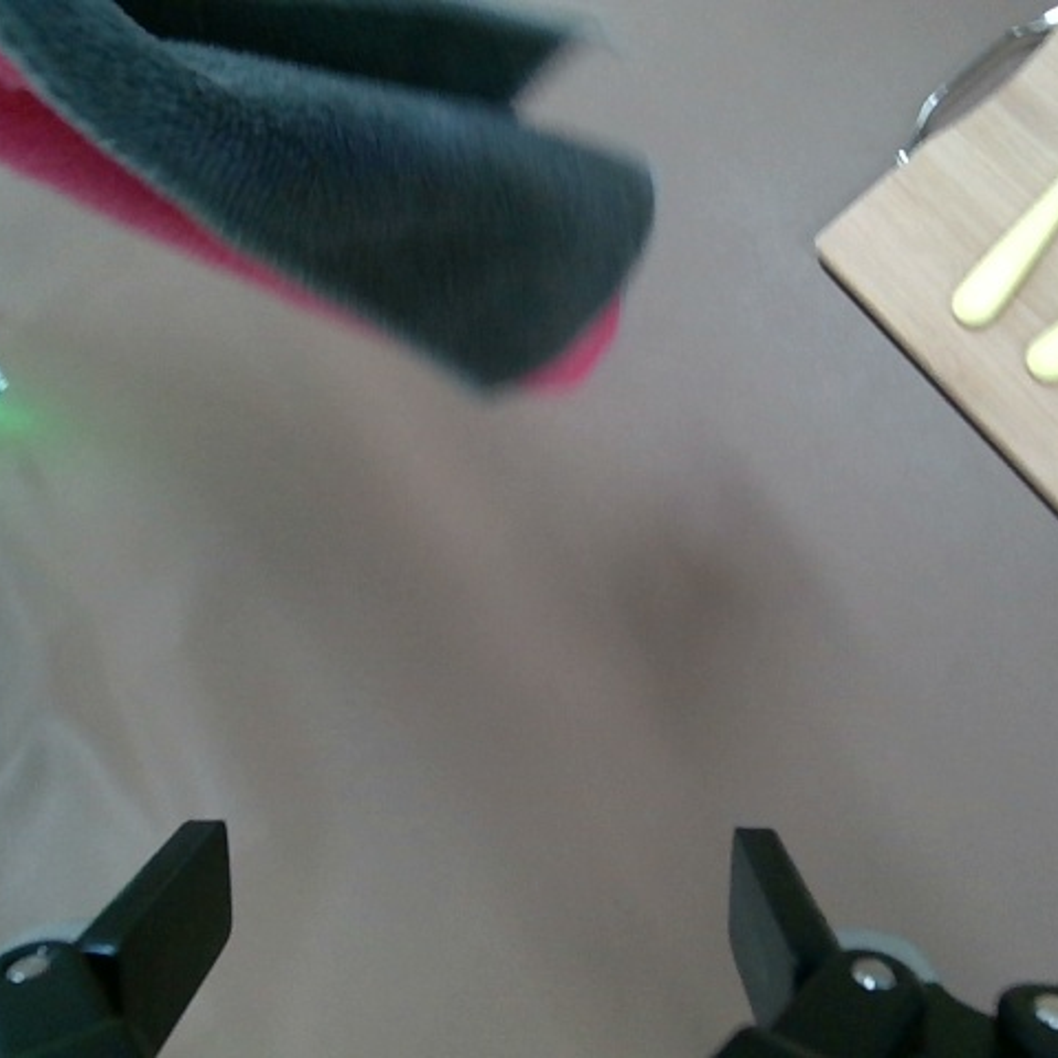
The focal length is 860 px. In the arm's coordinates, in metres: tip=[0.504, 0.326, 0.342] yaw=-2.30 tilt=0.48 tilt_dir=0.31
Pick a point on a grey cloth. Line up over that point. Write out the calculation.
Grey cloth: pixel (342, 137)
Going straight down, the gripper lands at: (777, 704)
Error right in the image ≈ -0.029 m
Error up in the image ≈ 0.148 m
Image right, in the arm's axes = (cos(yaw), sin(yaw)) = (cos(-2.30), sin(-2.30)) = (-0.666, -0.746)
Image up, in the arm's axes = (-sin(yaw), cos(yaw)) = (0.746, -0.666)
Move = error right × image right + error up × image up = -0.029 × (-0.666, -0.746) + 0.148 × (0.746, -0.666) = (0.130, -0.077) m
Goal = tip + move = (0.504, 0.326) + (0.130, -0.077) = (0.634, 0.249) m
Length of the move = √(0.130² + (-0.077)²) = 0.151 m
Lined up before the move (within 0.02 m)? 0.151 ≥ 0.02, so no
